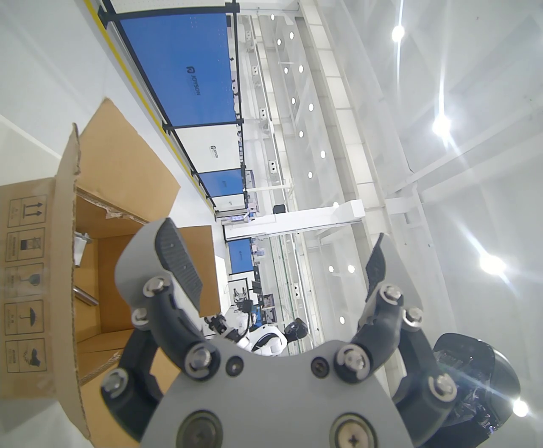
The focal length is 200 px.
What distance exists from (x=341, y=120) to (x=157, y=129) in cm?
469.3

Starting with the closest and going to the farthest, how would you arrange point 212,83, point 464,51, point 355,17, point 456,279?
point 212,83 < point 464,51 < point 456,279 < point 355,17

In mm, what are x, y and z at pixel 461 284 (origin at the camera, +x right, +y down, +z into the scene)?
(3533, 1174, 3697)

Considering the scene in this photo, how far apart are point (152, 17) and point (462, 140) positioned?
4651mm

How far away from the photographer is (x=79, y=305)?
0.39 metres

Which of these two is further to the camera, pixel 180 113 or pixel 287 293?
pixel 287 293

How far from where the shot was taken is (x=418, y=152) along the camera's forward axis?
414.7 centimetres

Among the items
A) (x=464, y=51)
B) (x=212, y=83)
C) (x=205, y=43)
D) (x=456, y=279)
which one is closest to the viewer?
(x=205, y=43)

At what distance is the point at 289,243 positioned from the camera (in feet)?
26.04

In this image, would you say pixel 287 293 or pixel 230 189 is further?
pixel 287 293

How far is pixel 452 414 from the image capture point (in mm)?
336

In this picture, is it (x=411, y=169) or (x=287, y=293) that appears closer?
(x=411, y=169)

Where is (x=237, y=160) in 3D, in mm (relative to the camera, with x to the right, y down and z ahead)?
(-727, -1168, 3685)

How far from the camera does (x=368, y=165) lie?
5.33 meters

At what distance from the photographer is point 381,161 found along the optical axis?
5.03 meters

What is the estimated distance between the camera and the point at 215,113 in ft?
8.72

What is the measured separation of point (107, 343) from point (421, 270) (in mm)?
5514

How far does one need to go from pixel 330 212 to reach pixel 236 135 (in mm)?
3587

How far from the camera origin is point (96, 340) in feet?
1.21

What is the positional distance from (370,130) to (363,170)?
103.0 centimetres

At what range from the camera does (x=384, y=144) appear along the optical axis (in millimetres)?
4825

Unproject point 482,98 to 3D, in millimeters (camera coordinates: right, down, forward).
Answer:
(3277, -2012, 2892)

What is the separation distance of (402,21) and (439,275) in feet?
17.49
